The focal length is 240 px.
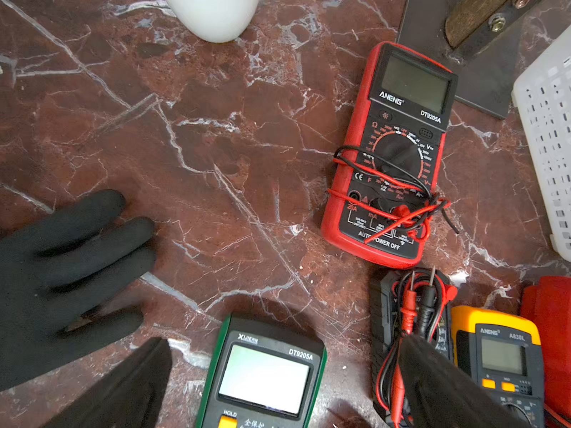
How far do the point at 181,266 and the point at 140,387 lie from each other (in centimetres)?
13.3

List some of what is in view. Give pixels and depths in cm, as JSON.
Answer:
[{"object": "black glove", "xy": [35, 277], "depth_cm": 16.2}, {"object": "green multimeter", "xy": [264, 374], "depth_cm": 18.2}]

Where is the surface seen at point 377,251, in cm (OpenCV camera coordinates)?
(7.4, 2.9, 19.4)

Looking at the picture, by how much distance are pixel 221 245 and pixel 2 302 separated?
14.2 cm

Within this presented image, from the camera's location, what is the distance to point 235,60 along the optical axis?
22.9 centimetres

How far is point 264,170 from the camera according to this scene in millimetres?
223

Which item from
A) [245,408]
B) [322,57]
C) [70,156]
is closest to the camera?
[245,408]

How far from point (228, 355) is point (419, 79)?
0.274 metres

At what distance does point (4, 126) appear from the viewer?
194mm

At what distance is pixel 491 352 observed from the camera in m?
0.206

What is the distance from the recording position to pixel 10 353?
154 mm

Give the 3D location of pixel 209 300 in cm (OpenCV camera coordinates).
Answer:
(-6.5, 6.9, 20.5)

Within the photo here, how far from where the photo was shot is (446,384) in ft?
0.225

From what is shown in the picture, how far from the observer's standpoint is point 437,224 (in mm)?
245

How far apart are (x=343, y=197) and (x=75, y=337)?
8.50 inches

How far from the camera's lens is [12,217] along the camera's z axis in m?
0.189

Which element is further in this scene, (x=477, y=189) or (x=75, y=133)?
(x=477, y=189)
